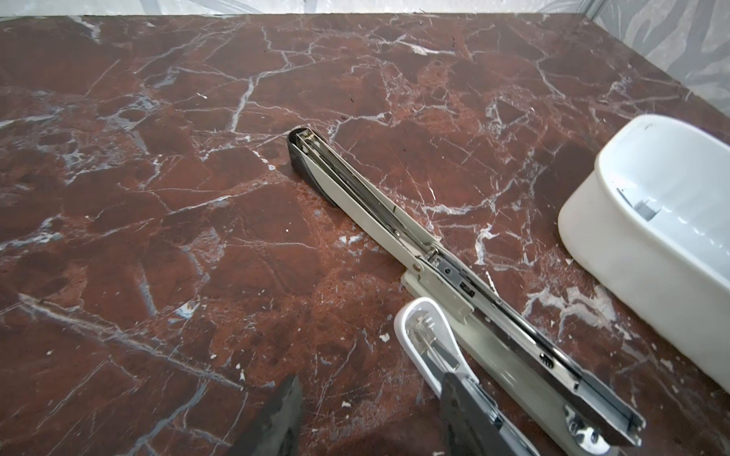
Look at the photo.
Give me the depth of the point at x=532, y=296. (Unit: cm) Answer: 20.5 centimetres
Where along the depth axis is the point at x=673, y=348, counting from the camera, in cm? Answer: 19.8 centimetres
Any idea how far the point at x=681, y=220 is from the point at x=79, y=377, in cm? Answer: 47.9 centimetres
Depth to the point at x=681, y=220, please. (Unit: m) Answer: 0.261 metres
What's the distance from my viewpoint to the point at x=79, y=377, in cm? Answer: 14.7 centimetres
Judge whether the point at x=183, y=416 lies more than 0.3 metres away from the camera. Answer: nope
